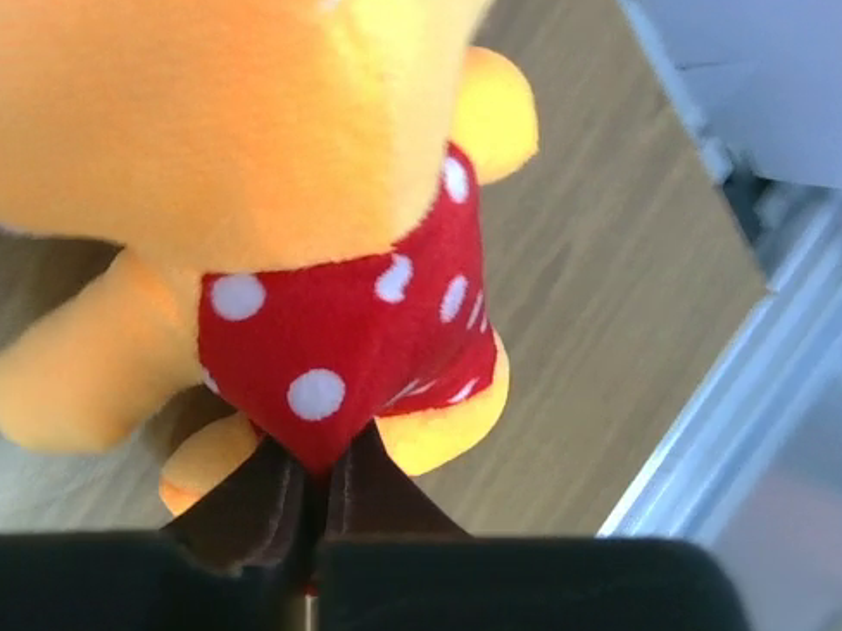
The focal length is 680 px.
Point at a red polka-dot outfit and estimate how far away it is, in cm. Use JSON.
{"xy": [352, 342], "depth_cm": 9.9}
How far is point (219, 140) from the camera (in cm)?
7.5
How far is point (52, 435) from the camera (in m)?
0.117
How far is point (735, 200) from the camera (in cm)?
29.8
